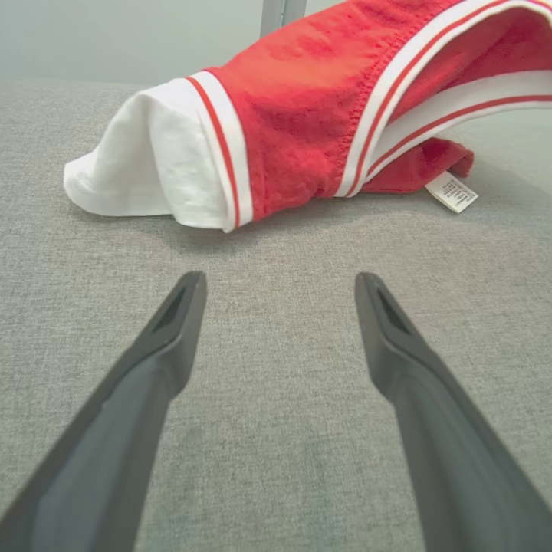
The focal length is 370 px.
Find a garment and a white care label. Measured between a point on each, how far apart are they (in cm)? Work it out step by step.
Garment: pixel (303, 123), depth ≈ 19.5 cm
White care label: pixel (447, 188), depth ≈ 27.3 cm
Difference across the image ≈ 11.5 cm
Depth difference = 27.3 - 19.5 = 7.8 cm
Straight-line distance = sqrt(difference across the image^2 + depth difference^2) = sqrt(11.5^2 + 7.8^2) = 13.9 cm
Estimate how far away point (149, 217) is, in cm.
22.2
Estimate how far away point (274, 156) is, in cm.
19.6
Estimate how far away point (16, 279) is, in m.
0.180
